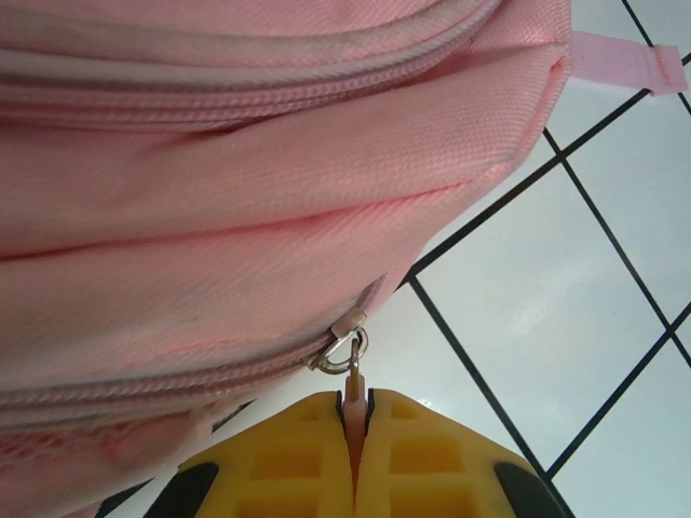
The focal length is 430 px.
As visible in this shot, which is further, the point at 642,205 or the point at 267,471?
the point at 642,205

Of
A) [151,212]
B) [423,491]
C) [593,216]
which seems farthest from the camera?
[593,216]

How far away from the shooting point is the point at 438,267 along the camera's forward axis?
169 millimetres

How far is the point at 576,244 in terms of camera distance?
19.3 centimetres

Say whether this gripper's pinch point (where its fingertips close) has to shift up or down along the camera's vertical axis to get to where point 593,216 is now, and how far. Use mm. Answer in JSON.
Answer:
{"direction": "up", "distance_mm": 55}

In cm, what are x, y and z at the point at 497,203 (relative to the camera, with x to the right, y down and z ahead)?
(6.6, -2.5, 18.3)

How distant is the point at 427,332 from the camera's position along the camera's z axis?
0.163 m

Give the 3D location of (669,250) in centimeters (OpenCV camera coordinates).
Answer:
(16.4, -0.5, 21.2)

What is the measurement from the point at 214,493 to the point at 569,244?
7.28 inches

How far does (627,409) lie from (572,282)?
0.204 ft

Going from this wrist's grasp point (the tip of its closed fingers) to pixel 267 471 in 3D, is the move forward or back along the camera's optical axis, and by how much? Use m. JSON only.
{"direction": "back", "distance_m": 0.023}

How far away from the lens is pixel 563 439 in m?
0.175

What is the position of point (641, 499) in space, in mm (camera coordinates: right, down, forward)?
(130, 103, 184)

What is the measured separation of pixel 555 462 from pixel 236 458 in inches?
6.21

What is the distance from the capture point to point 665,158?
22.1cm

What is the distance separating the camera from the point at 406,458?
0.071m

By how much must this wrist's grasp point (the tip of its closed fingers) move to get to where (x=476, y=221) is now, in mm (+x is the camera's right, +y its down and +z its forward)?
(54, -51, 84)

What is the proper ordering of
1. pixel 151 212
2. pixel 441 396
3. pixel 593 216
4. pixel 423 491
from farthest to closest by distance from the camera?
pixel 593 216, pixel 441 396, pixel 151 212, pixel 423 491

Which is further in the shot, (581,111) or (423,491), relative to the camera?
(581,111)

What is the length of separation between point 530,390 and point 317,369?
0.301 feet

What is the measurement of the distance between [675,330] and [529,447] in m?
0.102

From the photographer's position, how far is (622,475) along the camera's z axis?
183 millimetres

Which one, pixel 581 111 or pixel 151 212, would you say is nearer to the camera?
pixel 151 212

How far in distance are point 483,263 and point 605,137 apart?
0.101 m

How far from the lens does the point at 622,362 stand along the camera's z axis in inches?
7.55

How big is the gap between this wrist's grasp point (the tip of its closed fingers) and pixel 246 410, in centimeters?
5.6

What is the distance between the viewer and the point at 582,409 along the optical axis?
0.593 feet
